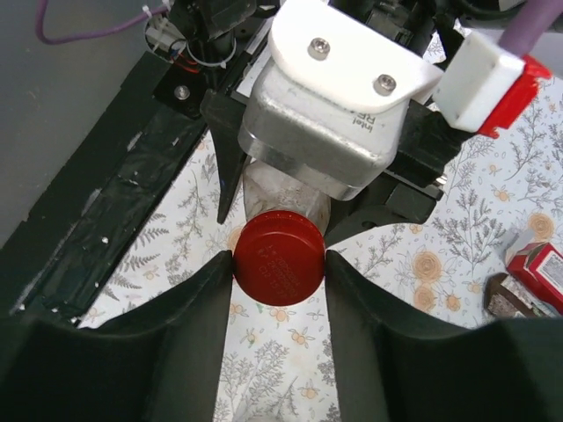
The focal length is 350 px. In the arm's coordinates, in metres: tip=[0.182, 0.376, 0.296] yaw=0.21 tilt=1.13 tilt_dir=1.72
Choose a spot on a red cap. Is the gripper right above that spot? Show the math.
Red cap: pixel (280, 246)
Going straight down, the gripper lands at: (278, 259)
Gap right in the image ≈ 0.000 m
Gap up in the image ≈ 0.003 m
Image right, in the arm's axes = (cos(yaw), sin(yaw)) = (cos(0.21), sin(0.21)) = (0.978, 0.208)
Image up, in the arm's axes = (-sin(yaw), cos(yaw)) = (-0.208, 0.978)
Move = gap right × image right + gap up × image up = 0.000 × (0.978, 0.208) + 0.003 × (-0.208, 0.978) = (-0.001, 0.003) m
Goal = tip + move = (0.182, 0.376) + (-0.001, 0.003) = (0.181, 0.379) m
Distance to move = √((-0.001)² + 0.003²) = 0.003 m
Lined up (within 0.02 m)? 0.003 < 0.02, so yes
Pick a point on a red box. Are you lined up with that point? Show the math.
Red box: pixel (537, 264)
Going straight down, the gripper lands at: (278, 259)
Gap right in the image ≈ 0.348 m
Gap up in the image ≈ 0.027 m
Image right, in the arm's axes = (cos(yaw), sin(yaw)) = (cos(0.21), sin(0.21)) = (0.978, 0.208)
Image up, in the arm's axes = (-sin(yaw), cos(yaw)) = (-0.208, 0.978)
Move = gap right × image right + gap up × image up = 0.348 × (0.978, 0.208) + 0.027 × (-0.208, 0.978) = (0.335, 0.099) m
Goal = tip + move = (0.182, 0.376) + (0.335, 0.099) = (0.517, 0.475) m
Distance to move = √(0.335² + 0.099²) = 0.349 m
Lined up (within 0.02 m)? 0.349 ≥ 0.02, so no
